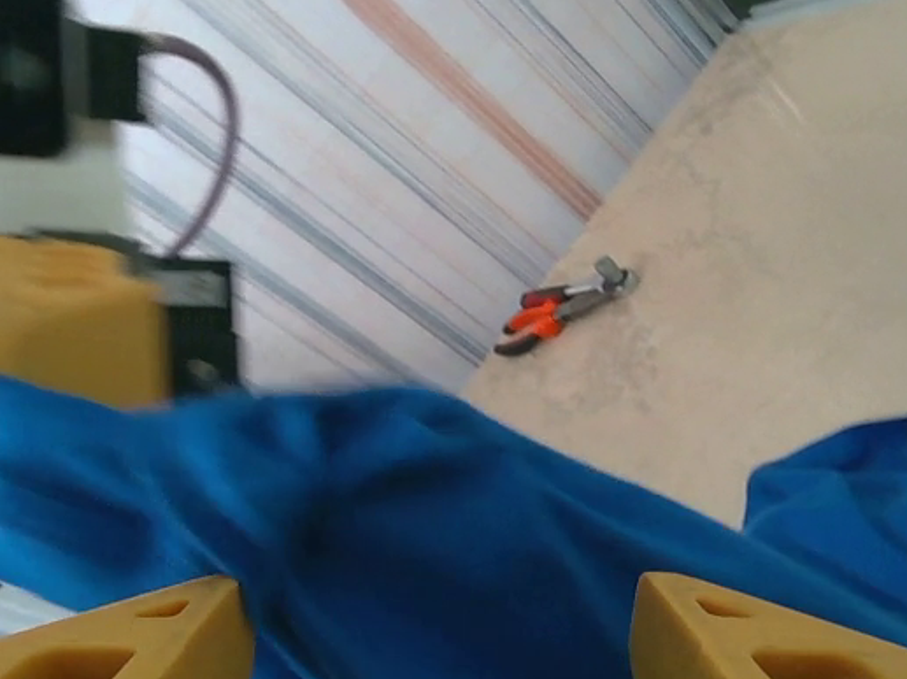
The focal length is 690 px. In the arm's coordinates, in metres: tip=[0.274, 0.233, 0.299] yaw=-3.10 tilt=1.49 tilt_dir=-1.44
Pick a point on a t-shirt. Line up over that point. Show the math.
T-shirt: pixel (460, 607)
Spot straight below the gripper: (502, 641)
Gap right in the picture ≈ -0.002 m
Gap up in the picture ≈ 0.004 m
Picture right, in the arm's axes = (cos(yaw), sin(yaw)) = (cos(-3.10), sin(-3.10)) = (-0.999, -0.042)
Picture up, in the arm's axes = (-sin(yaw), cos(yaw)) = (0.042, -0.999)
Move = gap right × picture right + gap up × picture up = -0.002 × (-0.999, -0.042) + 0.004 × (0.042, -0.999) = (0.002, -0.004) m
Target = tip + move = (0.274, 0.233) + (0.002, -0.004) = (0.276, 0.229) m
Length of the move = √(0.002² + (-0.004)²) = 0.004 m
Lined up already (within 0.02 m)? 0.004 < 0.02, so yes
